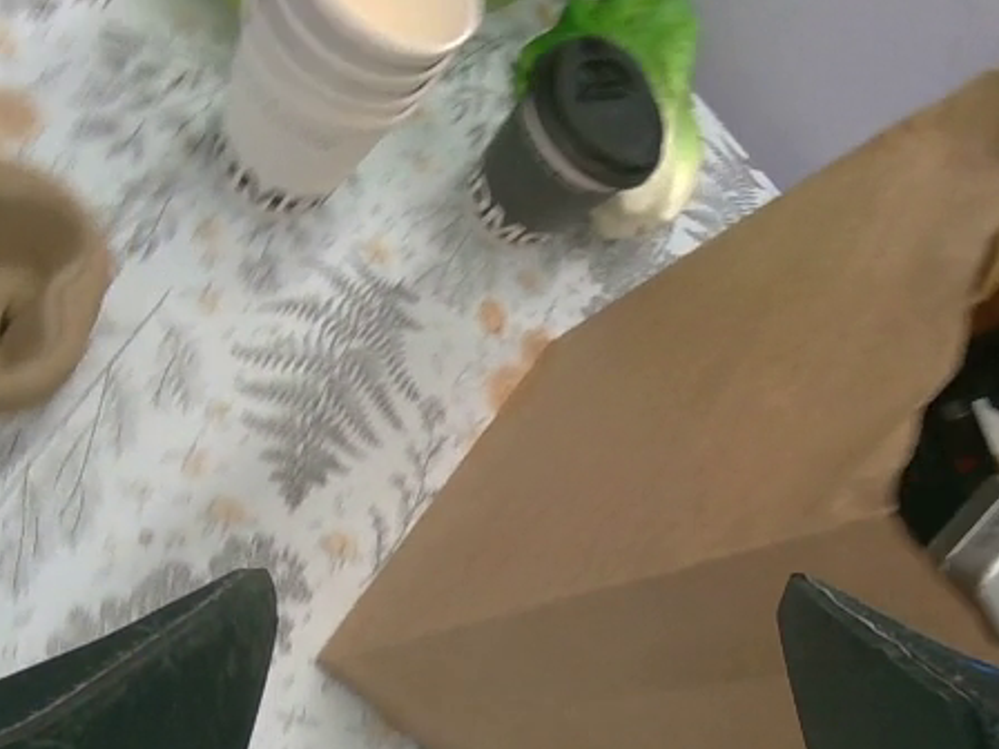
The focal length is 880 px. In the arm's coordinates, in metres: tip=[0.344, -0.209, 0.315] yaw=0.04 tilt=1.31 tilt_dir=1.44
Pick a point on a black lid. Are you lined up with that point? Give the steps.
Black lid: pixel (594, 103)
Going straight down, the gripper lands at: (161, 739)
Error right in the picture ≈ 0.143 m
Error up in the picture ≈ 0.333 m
Picture right, in the arm's axes = (cos(yaw), sin(yaw)) = (cos(0.04), sin(0.04)) = (0.999, 0.040)
Picture up, in the arm's axes = (-sin(yaw), cos(yaw)) = (-0.040, 0.999)
Move = error right * picture right + error up * picture up = 0.143 * (0.999, 0.040) + 0.333 * (-0.040, 0.999) = (0.130, 0.338) m
Target = tip + move = (0.344, -0.209) + (0.130, 0.338) = (0.474, 0.129) m
Length of the move = sqrt(0.130^2 + 0.338^2) = 0.362 m
Lined up (within 0.02 m)? 0.362 >= 0.02, so no
